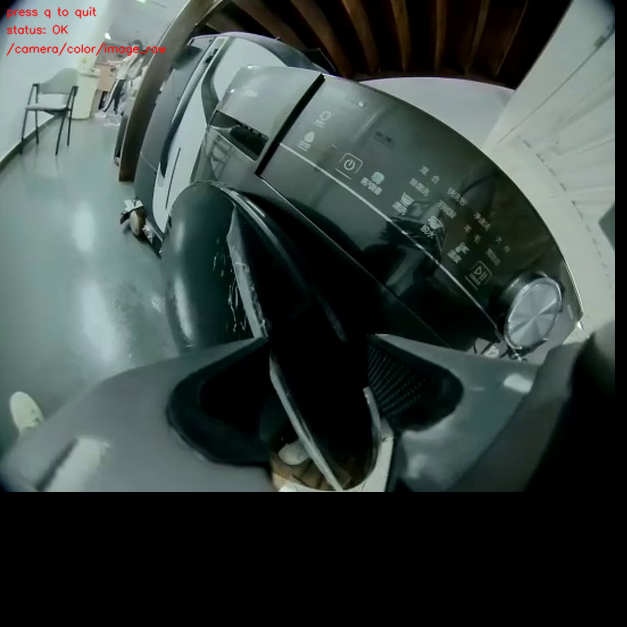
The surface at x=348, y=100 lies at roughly 5.0 in from the camera.
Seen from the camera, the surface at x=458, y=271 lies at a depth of 4.0 in.
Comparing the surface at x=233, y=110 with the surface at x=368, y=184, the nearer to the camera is the surface at x=368, y=184.
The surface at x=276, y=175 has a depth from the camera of 6.6 in.
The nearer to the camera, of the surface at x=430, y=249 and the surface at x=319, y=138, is the surface at x=430, y=249.
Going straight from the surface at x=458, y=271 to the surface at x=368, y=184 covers 3.8 in.
